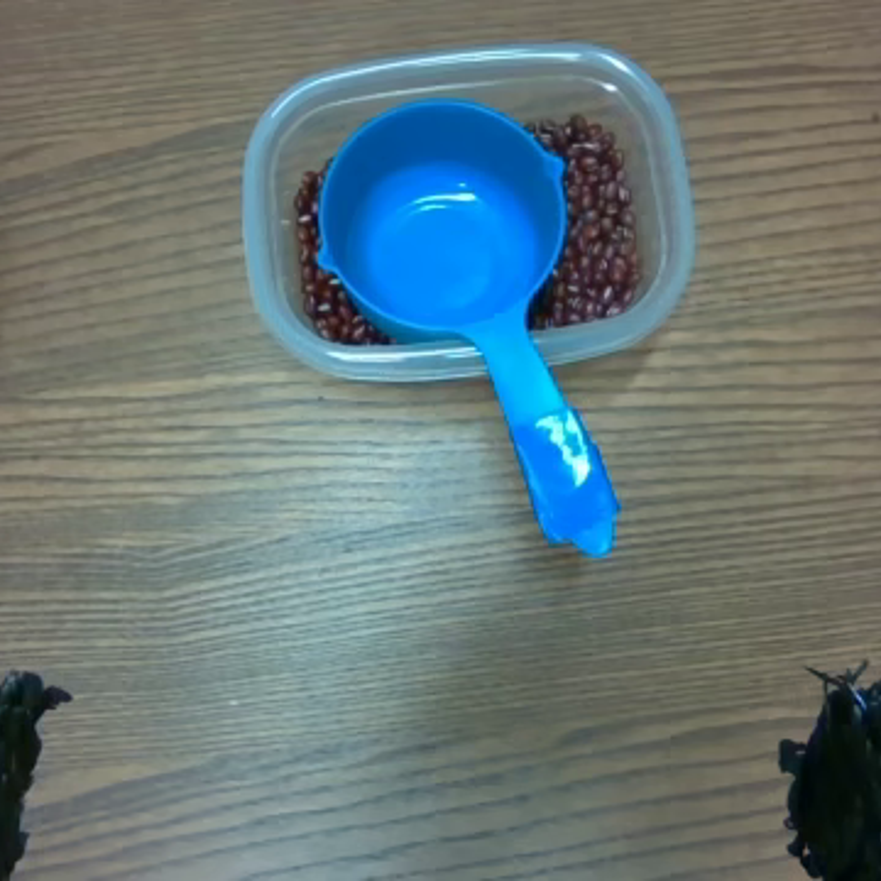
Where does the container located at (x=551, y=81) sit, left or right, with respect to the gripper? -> right
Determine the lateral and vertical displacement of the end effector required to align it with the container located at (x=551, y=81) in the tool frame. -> 0.045 m to the right and 0.069 m up
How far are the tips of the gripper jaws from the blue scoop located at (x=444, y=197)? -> roughly 0.267 m
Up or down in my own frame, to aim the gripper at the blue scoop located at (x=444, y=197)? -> up
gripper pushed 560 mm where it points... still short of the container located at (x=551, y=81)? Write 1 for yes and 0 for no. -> 0
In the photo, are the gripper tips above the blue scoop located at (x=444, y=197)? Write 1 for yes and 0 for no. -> 0
